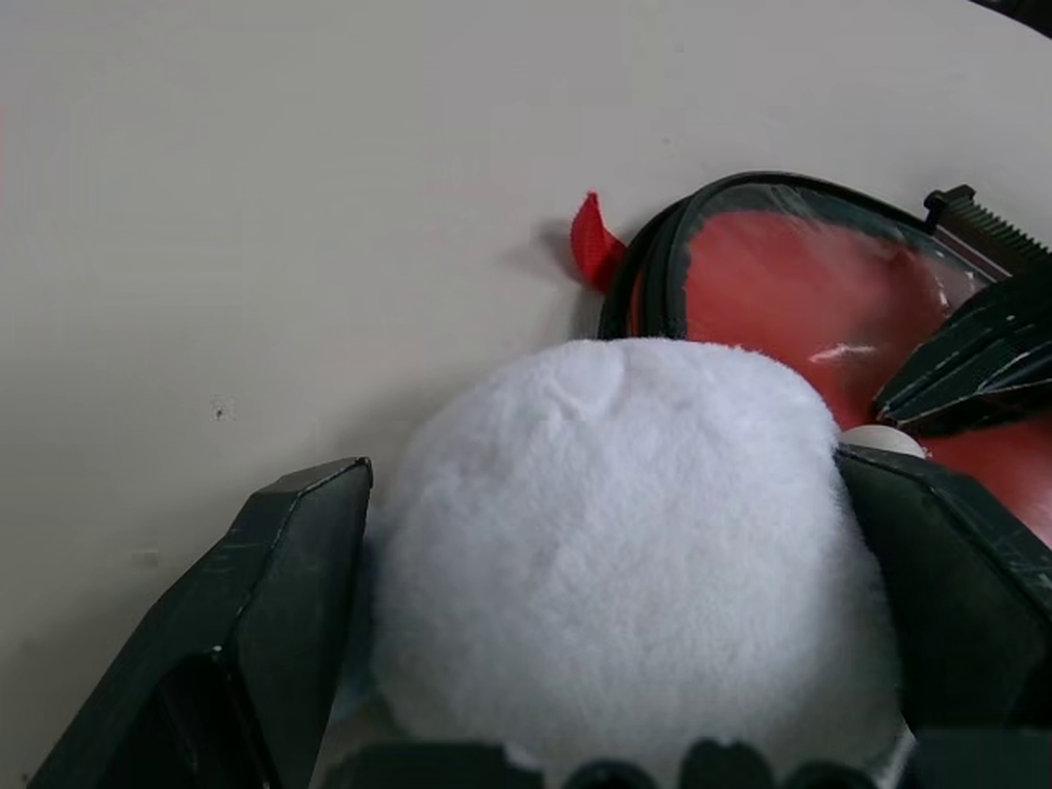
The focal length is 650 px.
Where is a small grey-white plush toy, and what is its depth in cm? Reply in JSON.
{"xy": [625, 526], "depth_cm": 7.6}
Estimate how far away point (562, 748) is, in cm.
7.1
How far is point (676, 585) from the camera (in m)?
0.07
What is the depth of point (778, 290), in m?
0.18
